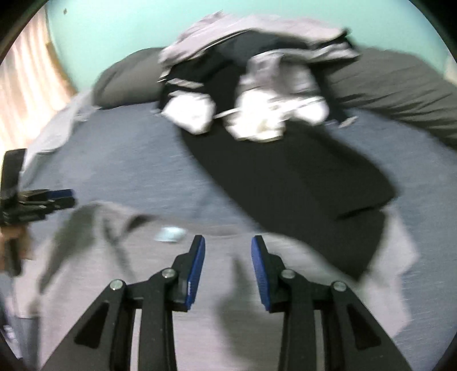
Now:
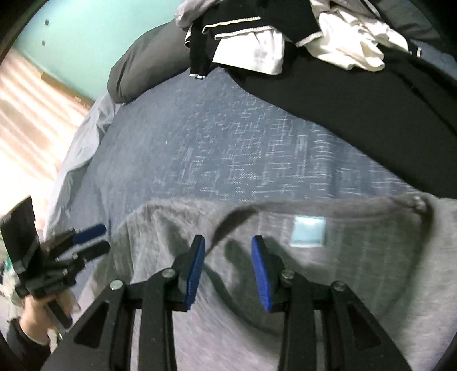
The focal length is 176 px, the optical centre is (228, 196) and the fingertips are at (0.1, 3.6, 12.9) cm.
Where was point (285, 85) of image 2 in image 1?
[203, 143]
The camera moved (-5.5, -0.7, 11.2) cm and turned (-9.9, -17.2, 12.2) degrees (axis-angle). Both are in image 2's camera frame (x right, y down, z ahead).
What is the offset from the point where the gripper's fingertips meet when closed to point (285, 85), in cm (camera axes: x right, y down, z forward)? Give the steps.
Match in image 1: (203, 143)
Lens distortion: too large to triangulate
Estimated depth: about 17.6 cm
Right of the camera: about 7.1 cm
Down from the camera: about -13.7 cm
Offset = (right, down, depth) - fingertips = (7.1, -13.7, 17.6) - (0.1, 3.6, 12.9) = (7.0, -17.3, 4.7) cm
Would closing now pinch that exact spot? no
